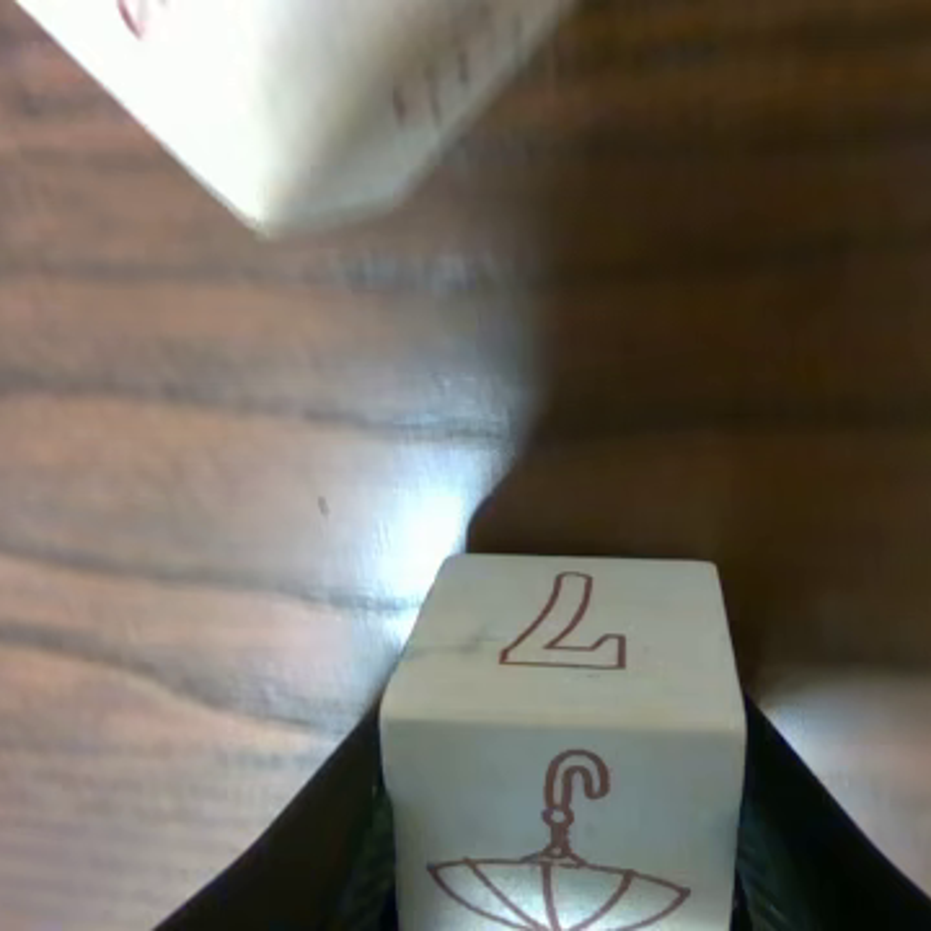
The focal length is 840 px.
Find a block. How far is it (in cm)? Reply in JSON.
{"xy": [562, 707], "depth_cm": 7.1}
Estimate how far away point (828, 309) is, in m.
0.081
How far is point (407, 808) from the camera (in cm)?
7.3
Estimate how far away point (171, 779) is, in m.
0.123
